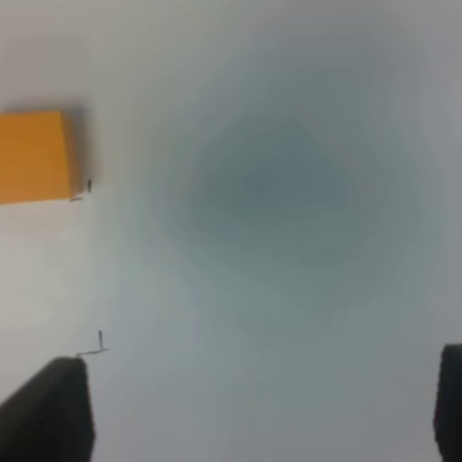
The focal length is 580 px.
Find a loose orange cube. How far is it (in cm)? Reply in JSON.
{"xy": [21, 157], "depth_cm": 25.6}
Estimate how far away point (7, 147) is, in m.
0.255
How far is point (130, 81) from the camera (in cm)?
30.1
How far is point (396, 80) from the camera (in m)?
0.317
